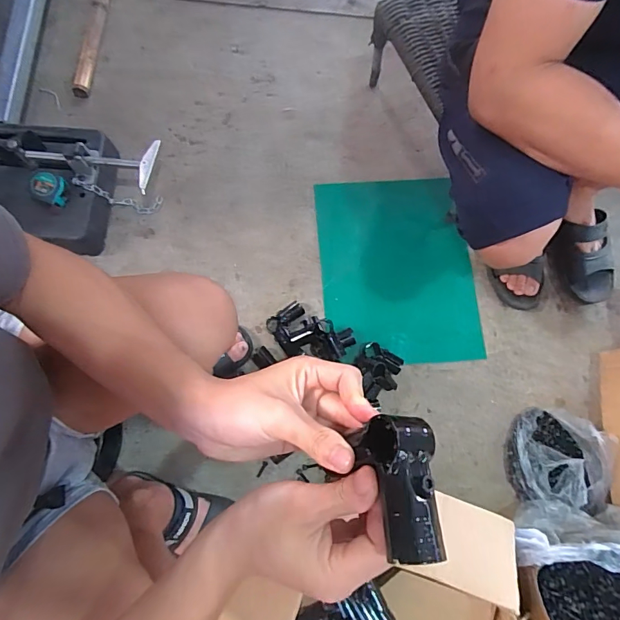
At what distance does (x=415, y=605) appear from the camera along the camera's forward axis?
679 mm

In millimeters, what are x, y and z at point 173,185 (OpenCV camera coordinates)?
(-291, -266, 908)

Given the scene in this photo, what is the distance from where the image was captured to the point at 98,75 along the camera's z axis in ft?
3.10

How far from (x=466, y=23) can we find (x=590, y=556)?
33.50 inches

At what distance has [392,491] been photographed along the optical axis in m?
0.25

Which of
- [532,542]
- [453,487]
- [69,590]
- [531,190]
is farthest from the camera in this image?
[453,487]

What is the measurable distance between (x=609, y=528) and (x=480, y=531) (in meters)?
0.24

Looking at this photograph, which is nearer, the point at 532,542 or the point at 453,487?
the point at 532,542

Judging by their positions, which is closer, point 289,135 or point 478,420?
point 478,420

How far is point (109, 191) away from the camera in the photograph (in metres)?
0.86

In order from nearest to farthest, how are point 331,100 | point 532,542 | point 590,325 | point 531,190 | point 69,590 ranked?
point 69,590 → point 531,190 → point 532,542 → point 590,325 → point 331,100

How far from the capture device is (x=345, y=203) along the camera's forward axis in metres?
0.91

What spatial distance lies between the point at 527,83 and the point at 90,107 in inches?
34.90

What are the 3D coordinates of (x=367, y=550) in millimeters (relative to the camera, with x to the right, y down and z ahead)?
(35, 148, 260)

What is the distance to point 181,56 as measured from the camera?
38.69 inches

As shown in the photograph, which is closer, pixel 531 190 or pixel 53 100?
pixel 531 190

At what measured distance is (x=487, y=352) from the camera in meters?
0.86

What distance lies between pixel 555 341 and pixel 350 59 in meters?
0.79

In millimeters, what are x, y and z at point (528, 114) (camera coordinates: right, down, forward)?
(242, -217, 470)

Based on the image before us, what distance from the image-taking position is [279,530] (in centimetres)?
27.6

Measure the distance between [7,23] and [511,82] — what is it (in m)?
1.08

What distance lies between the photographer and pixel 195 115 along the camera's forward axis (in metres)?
0.95

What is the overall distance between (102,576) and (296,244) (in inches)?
25.50
